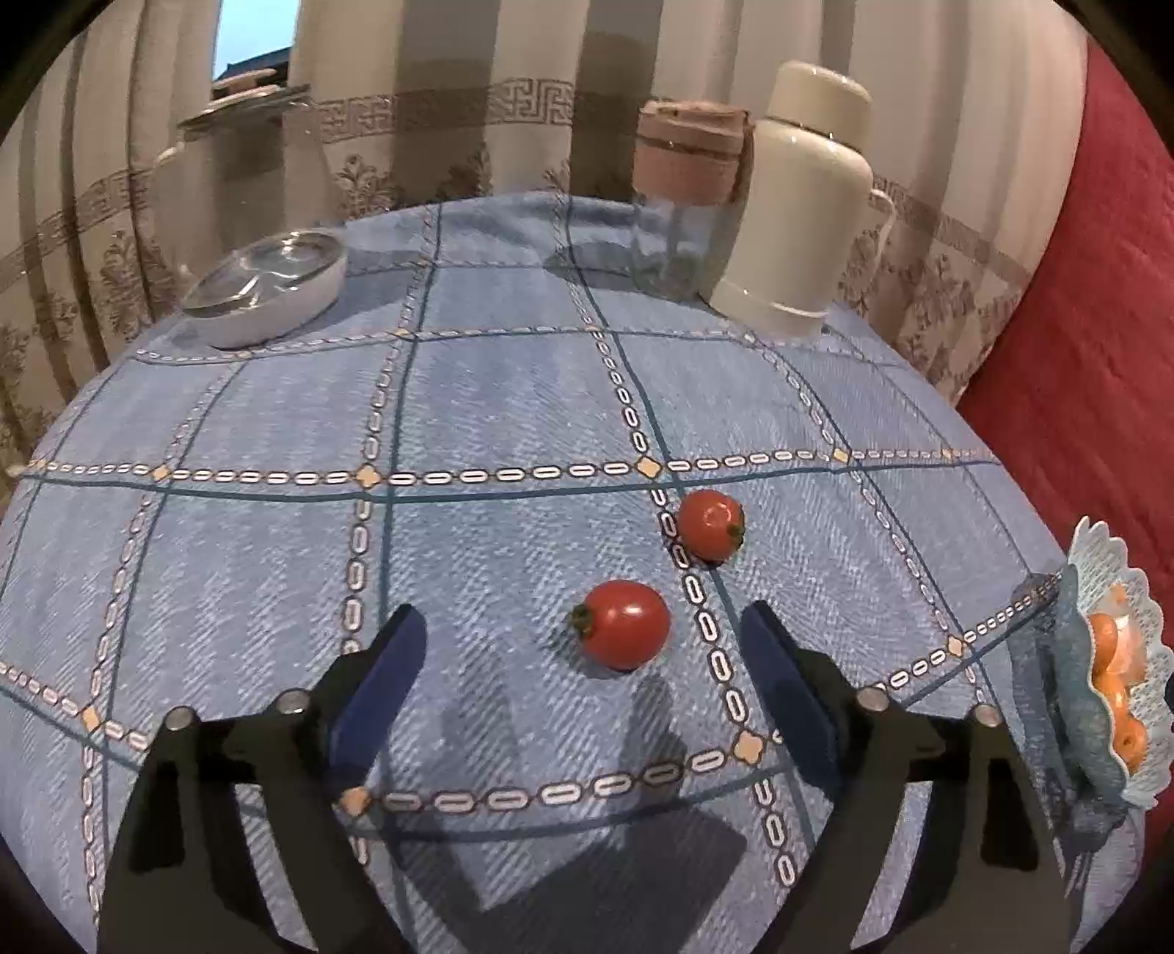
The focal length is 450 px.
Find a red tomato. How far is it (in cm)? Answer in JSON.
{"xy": [621, 621], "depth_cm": 12.9}
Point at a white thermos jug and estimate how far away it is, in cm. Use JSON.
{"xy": [813, 177], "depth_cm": 25.0}
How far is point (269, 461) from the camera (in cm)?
17.9
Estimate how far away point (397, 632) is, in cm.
9.4
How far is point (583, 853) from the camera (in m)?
0.098
